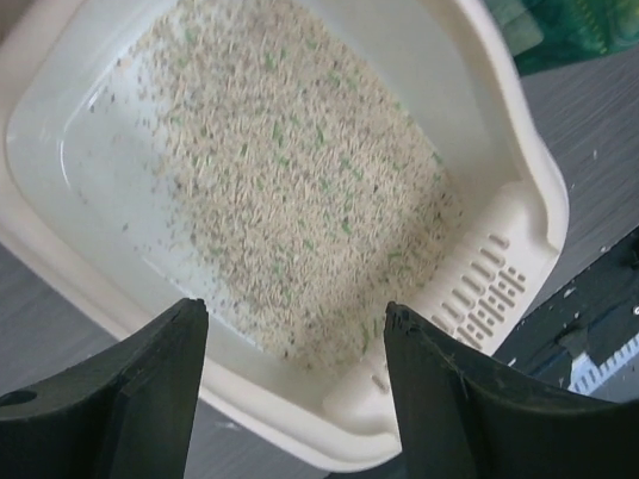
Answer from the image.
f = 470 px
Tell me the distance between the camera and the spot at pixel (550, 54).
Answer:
31.8 cm
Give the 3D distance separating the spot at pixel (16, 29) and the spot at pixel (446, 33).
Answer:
22.8 cm
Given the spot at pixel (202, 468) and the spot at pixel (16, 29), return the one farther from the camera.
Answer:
the spot at pixel (202, 468)
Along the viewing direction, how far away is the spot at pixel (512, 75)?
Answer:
27.3 cm
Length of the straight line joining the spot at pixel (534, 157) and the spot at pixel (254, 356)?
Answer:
25.1 cm
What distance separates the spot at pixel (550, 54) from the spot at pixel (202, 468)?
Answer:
41.0 cm
